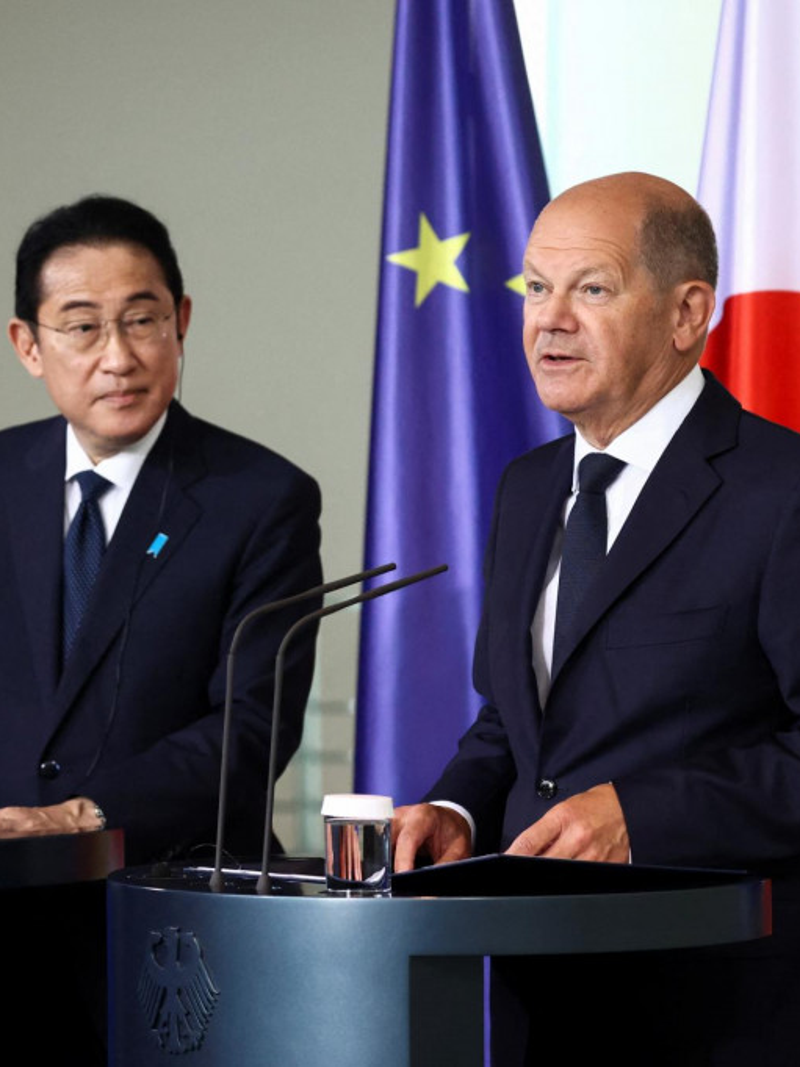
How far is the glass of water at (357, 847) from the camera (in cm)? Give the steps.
Edge pixels: (357, 793), (357, 889)
Actual size across the view ≈ 8.0 cm
Size in the image = 889 - 793 = 96 px
Focal length ≈ 4060 px
Depth = focal length × actual size / size in the image = 4060 × 8.0 / 96 = 338.3 cm
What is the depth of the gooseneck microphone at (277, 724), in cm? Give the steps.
Edge pixels: (440, 565), (257, 889)
Actual size across the view ≈ 32.1 cm
Size in the image = √((440 - 257)² + (889 - 565)²) = 372 px
Depth = focal length × actual size / size in the image = 4060 × 32.1 / 372 = 350.3 cm
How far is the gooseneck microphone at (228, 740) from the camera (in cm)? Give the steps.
Edge pixels: (393, 562), (211, 880)
Actual size across the view ≈ 31.1 cm
Size in the image = √((393 - 211)² + (880 - 562)²) = 366 px
Depth = focal length × actual size / size in the image = 4060 × 31.1 / 366 = 345.0 cm
